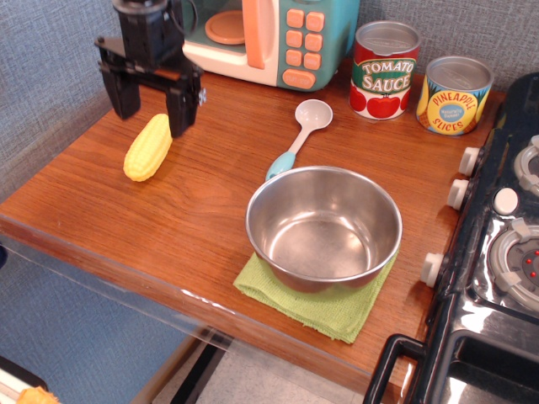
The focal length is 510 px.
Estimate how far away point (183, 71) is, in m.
0.396
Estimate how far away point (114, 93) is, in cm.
43.8
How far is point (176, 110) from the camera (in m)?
0.416
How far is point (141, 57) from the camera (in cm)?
40.1
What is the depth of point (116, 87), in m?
0.434
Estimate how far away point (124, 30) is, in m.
0.392
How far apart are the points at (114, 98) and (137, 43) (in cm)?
6.8
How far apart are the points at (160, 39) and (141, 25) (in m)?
0.020
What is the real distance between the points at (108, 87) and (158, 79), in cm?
4.9
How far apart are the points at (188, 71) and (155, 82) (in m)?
0.039
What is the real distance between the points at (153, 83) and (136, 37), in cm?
4.3
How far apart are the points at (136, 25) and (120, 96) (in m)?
0.078
